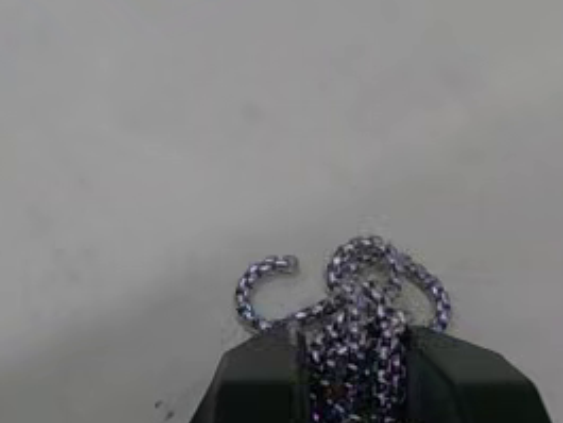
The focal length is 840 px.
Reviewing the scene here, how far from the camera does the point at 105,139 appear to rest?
5.10 inches

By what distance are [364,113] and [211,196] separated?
2.8 cm

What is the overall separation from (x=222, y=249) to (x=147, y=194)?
1.5cm

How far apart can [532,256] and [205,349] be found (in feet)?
0.158

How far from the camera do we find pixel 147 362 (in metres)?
0.110

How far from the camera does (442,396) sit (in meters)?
0.077

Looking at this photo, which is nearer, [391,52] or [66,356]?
[66,356]

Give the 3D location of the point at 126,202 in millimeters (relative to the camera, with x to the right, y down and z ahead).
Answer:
(-23, -1, 123)

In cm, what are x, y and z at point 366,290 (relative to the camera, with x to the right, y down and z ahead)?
(1.1, 1.0, 10.4)

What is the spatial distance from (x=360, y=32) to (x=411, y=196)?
3.4 cm

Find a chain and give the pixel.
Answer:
[343, 302]

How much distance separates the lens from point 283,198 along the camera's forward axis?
0.123m

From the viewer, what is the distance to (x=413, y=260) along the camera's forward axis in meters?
0.116

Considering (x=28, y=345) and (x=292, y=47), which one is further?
(x=292, y=47)

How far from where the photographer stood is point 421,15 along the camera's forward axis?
5.66 inches

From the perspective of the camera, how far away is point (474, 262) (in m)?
0.118

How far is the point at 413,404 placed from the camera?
0.088 meters
